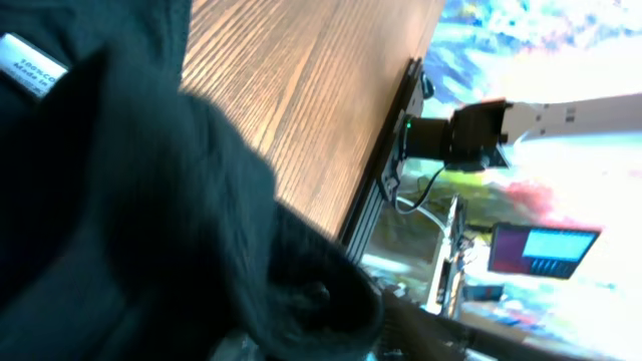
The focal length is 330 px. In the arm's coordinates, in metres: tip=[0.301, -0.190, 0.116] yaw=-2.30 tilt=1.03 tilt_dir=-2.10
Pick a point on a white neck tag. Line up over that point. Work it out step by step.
White neck tag: at (30, 66)
Spot straight below the gripper: (97, 208)
Gap right in the picture ~ -0.015 m
Gap up in the picture ~ 0.065 m
Picture right, in the arm's axes = (cos(yaw), sin(yaw)) = (cos(-2.30), sin(-2.30)) = (-0.666, -0.746)
Picture up, in the arm's axes = (-sin(yaw), cos(yaw)) = (0.746, -0.666)
Move = gap right * picture right + gap up * picture up = -0.015 * (-0.666, -0.746) + 0.065 * (0.746, -0.666) = (0.058, -0.032) m
New position = tip + move = (0.301, -0.190) + (0.058, -0.032) = (0.359, -0.222) m
Length of the move = sqrt(0.058**2 + (-0.032)**2) = 0.066 m
Lined up to begin with (within 0.02 m)? 0.066 >= 0.02, so no
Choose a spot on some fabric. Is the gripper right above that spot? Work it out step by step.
Fabric: at (105, 156)
Spot straight below the gripper: (97, 208)
Gap right in the picture ~ -0.011 m (as if seen from straight overhead; perspective puts the point's pixel right of the landing spot)
Gap up in the picture ~ 0.033 m
Picture right, in the arm's axes = (cos(yaw), sin(yaw)) = (cos(-2.30), sin(-2.30)) = (-0.666, -0.746)
Picture up, in the arm's axes = (-sin(yaw), cos(yaw)) = (0.746, -0.666)
Move = gap right * picture right + gap up * picture up = -0.011 * (-0.666, -0.746) + 0.033 * (0.746, -0.666) = (0.032, -0.014) m
New position = tip + move = (0.301, -0.190) + (0.032, -0.014) = (0.333, -0.204) m
Length of the move = sqrt(0.032**2 + (-0.014)**2) = 0.035 m
Lined up (within 0.02 m)? 0.035 >= 0.02, so no
